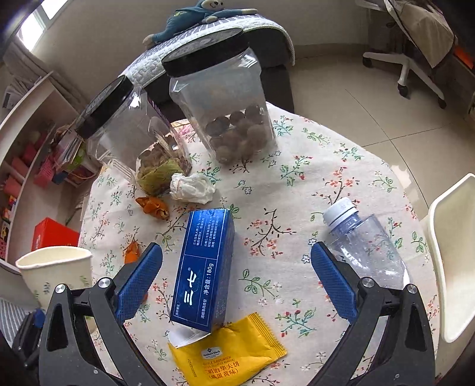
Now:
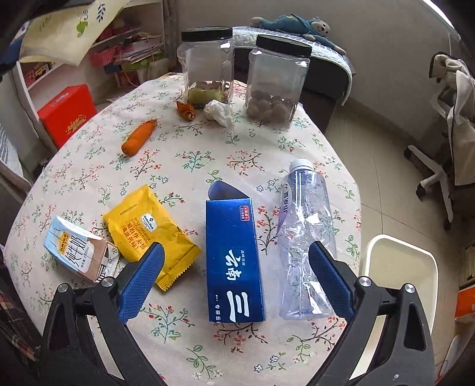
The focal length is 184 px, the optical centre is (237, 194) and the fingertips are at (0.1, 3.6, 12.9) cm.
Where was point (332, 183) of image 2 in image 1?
[367, 186]
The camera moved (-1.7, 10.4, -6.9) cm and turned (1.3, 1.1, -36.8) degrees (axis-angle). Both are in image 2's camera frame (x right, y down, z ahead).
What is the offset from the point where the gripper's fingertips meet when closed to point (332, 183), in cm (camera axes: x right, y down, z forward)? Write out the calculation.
In image 1: (367, 186)
Lens distortion: too large to triangulate
Depth by eye ≈ 25.0 cm
Right of the camera ≈ 14.3 cm
Down from the camera ≈ -1.6 cm
From the fingertips = (right, down, depth) - fingertips = (14.3, -1.6, 25.0) - (0.1, 3.6, 12.9) = (14.2, -5.2, 12.1) cm
If I closed now, would that point be between the fingertips? no
